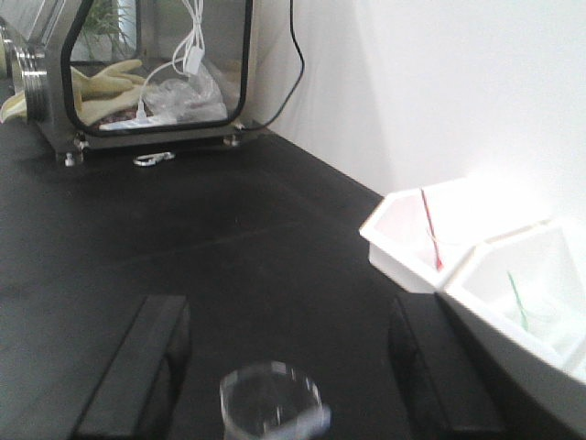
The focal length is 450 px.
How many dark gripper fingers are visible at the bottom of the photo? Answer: Two fingers.
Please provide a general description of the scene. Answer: The view shows a black work surface beside a white wall, with open white containers along the right side. At the upper left stands a metal-framed enclosure holding pale yellow material, a white cable and clear plastic. Dark gripper fingers and a blurred, rounded object appear in the foreground.
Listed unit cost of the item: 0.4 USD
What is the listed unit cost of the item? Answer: The listed unit cost is 0.4 USD.
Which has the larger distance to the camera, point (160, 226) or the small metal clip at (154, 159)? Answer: small metal clip at (154, 159)
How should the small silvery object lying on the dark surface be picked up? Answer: Pinch it carefully with the fingertips.
